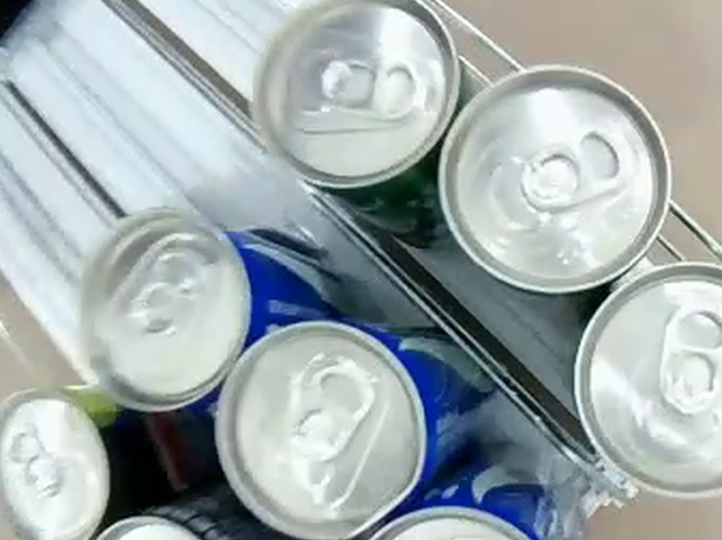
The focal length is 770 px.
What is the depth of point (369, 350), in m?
0.176
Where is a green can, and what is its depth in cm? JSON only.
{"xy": [358, 91], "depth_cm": 17.5}
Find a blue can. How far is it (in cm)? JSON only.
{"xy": [183, 294], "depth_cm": 19.0}
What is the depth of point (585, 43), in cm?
29.7
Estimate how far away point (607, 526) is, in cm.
30.3
